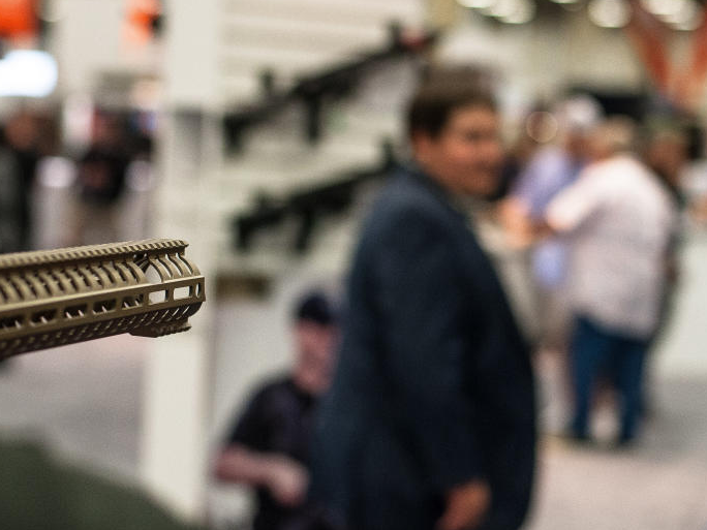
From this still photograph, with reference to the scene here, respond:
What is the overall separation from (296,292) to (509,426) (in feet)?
7.80

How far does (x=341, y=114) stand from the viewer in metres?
5.30

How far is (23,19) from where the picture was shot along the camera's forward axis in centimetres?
1373

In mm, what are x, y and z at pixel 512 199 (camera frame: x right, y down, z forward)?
(1139, -468, 10414)

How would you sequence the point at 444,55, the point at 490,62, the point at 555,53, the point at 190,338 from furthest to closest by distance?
the point at 555,53 > the point at 490,62 > the point at 444,55 > the point at 190,338

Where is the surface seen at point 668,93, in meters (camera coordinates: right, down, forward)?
(4.67, -2.55, 21.57)

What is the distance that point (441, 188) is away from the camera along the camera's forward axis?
10.1 feet

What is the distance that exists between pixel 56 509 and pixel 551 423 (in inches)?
318

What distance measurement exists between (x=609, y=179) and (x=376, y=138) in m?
2.41

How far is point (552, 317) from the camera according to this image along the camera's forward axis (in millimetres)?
9568

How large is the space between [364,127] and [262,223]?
575 millimetres

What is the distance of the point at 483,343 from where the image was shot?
295 centimetres

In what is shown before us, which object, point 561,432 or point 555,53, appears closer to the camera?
point 561,432

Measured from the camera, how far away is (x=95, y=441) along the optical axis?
7.10m

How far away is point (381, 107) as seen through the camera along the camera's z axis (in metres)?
5.40

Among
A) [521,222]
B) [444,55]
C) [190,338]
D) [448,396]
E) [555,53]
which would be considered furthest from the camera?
[555,53]

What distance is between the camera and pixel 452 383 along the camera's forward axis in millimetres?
2888

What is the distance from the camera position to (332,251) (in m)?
5.34

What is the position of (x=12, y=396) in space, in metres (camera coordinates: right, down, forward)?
(-1.99, 0.77, 8.40)

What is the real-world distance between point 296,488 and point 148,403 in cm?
150

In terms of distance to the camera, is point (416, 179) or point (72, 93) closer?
point (416, 179)

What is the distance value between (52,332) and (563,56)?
32.2 m
